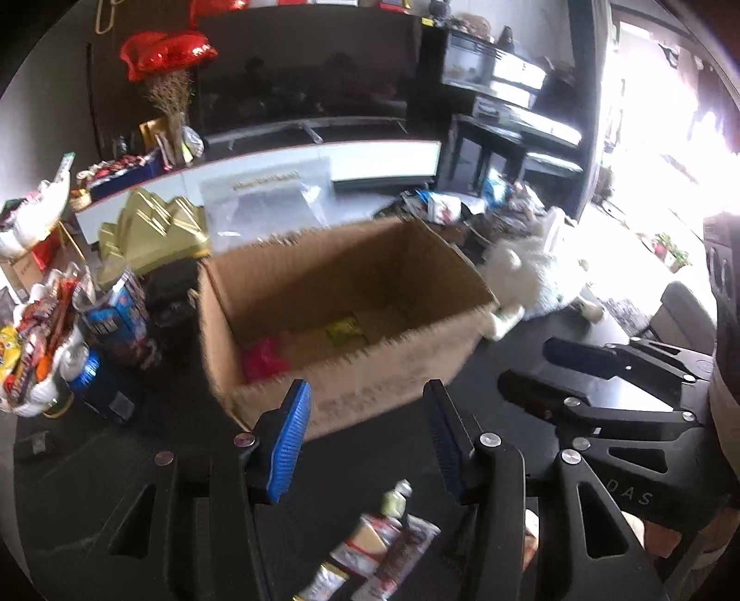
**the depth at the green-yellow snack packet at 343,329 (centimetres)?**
36.7 centimeters

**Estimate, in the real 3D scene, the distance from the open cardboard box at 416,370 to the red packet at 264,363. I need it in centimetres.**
16.2 centimeters

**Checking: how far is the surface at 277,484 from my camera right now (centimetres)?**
6.7 centimeters

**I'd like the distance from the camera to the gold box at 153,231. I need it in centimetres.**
31.1 centimeters

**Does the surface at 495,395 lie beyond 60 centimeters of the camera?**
no

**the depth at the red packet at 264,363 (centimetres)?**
29.1 centimeters

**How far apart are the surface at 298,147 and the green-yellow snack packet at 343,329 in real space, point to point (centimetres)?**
110.0 centimeters

